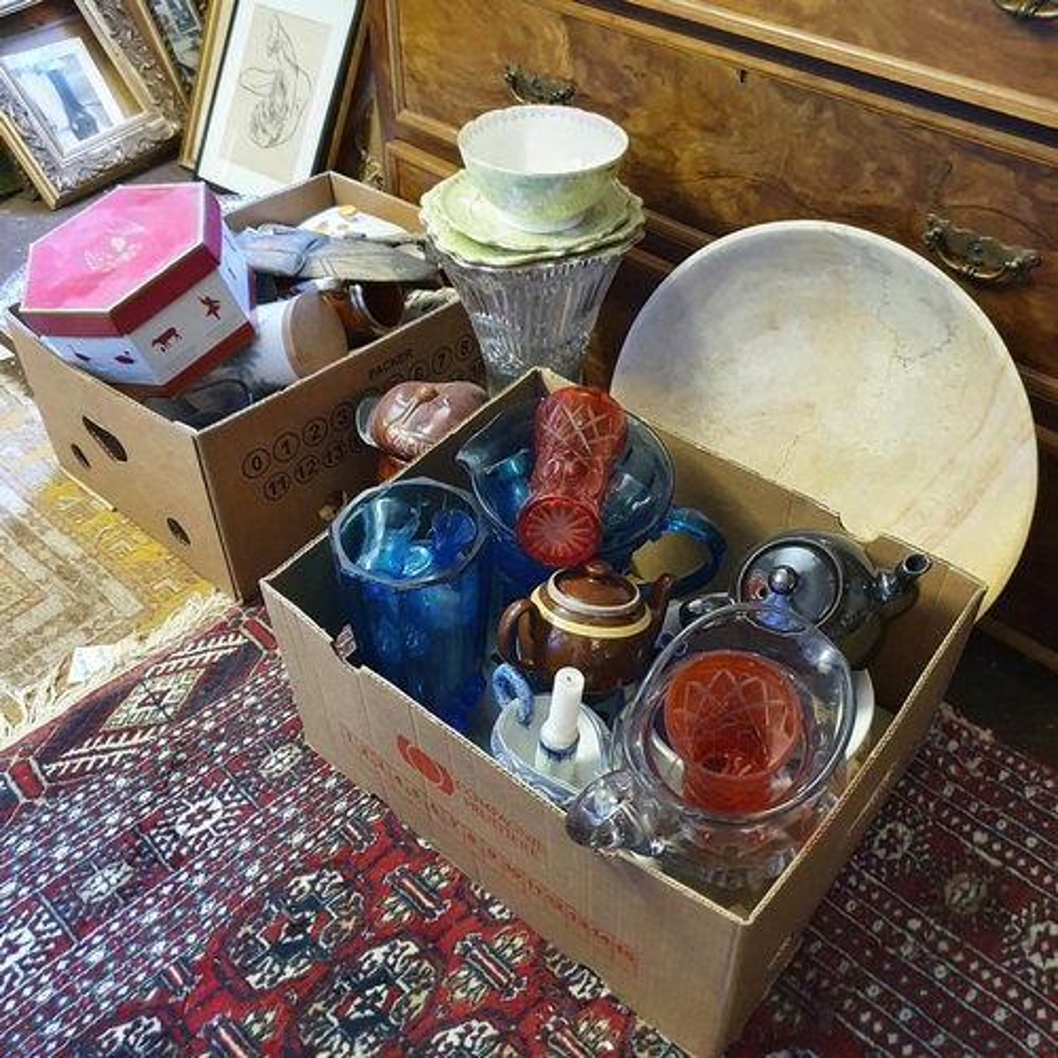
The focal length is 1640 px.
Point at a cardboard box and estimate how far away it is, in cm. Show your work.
Pixel: (259, 445)
Opposite edges: (111, 500), (462, 309)
Size in pixels = sqrt((462 - 111)^2 + (500 - 309)^2) = 400 px
Physical size ≈ 44.4 cm
Depth = focal length * physical size / size in pixels = 1640 * 44.4 / 400 = 182.0 cm
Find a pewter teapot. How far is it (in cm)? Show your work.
Pixel: (826, 587)
Opposite edges: (684, 604), (915, 599)
Size in pixels = sqrt((915 - 684)^2 + (604 - 599)^2) = 231 px
Physical size ≈ 21.0 cm
Depth = focal length * physical size / size in pixels = 1640 * 21.0 / 231 = 149.1 cm
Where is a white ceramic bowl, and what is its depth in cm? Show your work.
Pixel: (843, 386)
Opposite edges: (661, 284), (1033, 496)
Size in pixels = sqrt((1033 - 661)^2 + (496 - 284)^2) = 428 px
Physical size ≈ 44.0 cm
Depth = focal length * physical size / size in pixels = 1640 * 44.0 / 428 = 168.6 cm
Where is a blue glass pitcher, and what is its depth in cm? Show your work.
Pixel: (618, 511)
Opposite edges: (455, 460), (724, 540)
Size in pixels = sqrt((724 - 455)^2 + (540 - 460)^2) = 281 px
Physical size ≈ 27.5 cm
Depth = focal length * physical size / size in pixels = 1640 * 27.5 / 281 = 160.5 cm
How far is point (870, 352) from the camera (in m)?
1.682
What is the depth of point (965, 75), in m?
1.476
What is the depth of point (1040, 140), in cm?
146.4
